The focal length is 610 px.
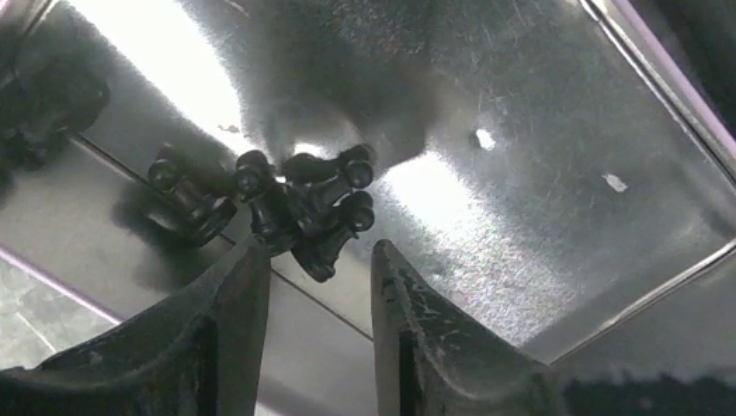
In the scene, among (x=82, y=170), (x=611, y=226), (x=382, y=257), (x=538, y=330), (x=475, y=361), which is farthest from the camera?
(x=538, y=330)

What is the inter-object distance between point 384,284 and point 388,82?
0.06 meters

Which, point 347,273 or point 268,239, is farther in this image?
point 347,273

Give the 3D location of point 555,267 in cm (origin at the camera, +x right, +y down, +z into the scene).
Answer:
(5.8, 1.8, 19.2)

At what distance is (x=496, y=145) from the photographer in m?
0.17

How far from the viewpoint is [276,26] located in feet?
0.47

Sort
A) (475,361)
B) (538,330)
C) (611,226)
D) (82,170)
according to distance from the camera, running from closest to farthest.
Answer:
(475,361) < (82,170) < (611,226) < (538,330)

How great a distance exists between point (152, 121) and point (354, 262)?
0.07 meters

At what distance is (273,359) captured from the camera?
161 millimetres

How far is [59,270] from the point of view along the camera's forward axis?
0.12m

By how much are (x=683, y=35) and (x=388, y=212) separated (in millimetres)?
88

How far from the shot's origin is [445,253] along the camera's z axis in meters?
0.19

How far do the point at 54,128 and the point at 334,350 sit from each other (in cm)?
10.1

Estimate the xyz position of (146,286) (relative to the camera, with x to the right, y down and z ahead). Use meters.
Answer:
(-0.052, 0.018, 0.140)

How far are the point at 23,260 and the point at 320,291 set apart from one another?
0.306 feet

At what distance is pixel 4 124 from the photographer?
0.13m

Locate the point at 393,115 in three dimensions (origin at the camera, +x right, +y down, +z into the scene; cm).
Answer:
(0.7, -2.4, 15.9)

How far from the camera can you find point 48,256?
4.81 inches

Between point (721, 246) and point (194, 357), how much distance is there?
17.3cm

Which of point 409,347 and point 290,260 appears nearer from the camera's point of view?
point 409,347

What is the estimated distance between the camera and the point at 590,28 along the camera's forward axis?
148 mm

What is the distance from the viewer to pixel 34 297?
0.19 metres

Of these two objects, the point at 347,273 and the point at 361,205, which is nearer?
the point at 361,205
